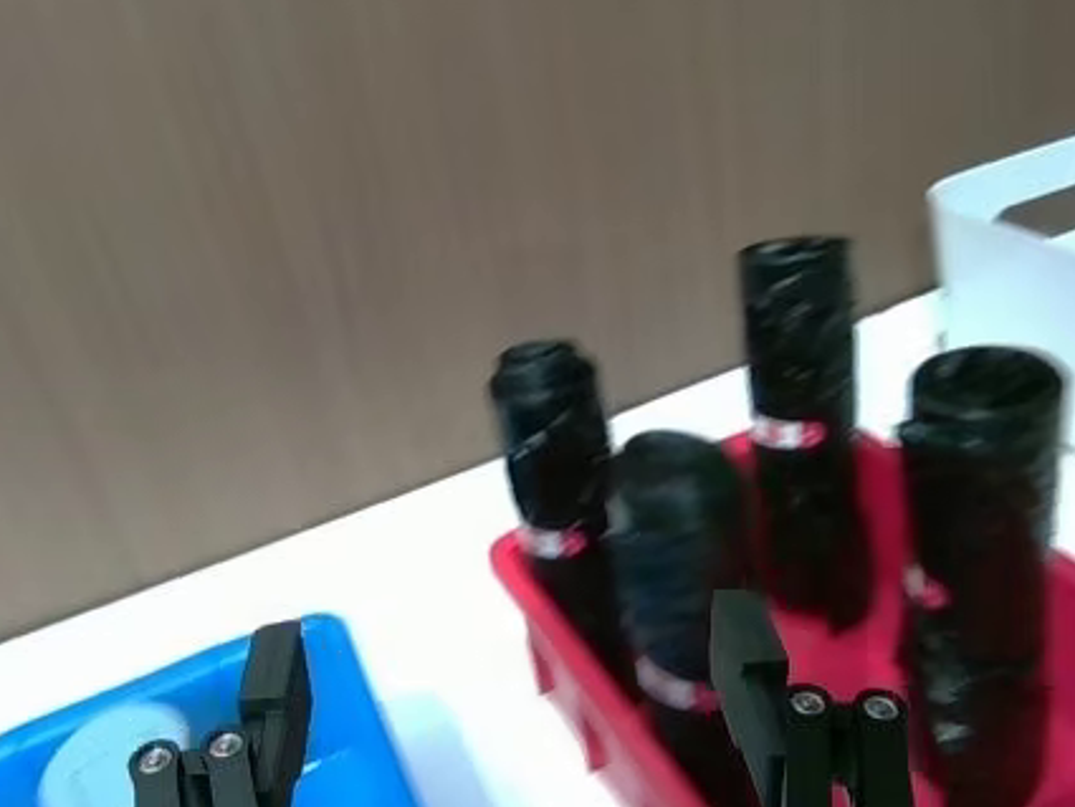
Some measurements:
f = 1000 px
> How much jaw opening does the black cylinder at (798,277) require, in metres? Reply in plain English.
Side to side, the width of the black cylinder at (798,277) is about 0.041 m.
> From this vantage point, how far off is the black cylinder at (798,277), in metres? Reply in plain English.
From the lens, the black cylinder at (798,277) is about 0.387 m away.
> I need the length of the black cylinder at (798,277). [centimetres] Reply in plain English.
Tip to tip, the black cylinder at (798,277) measures about 16.1 cm.
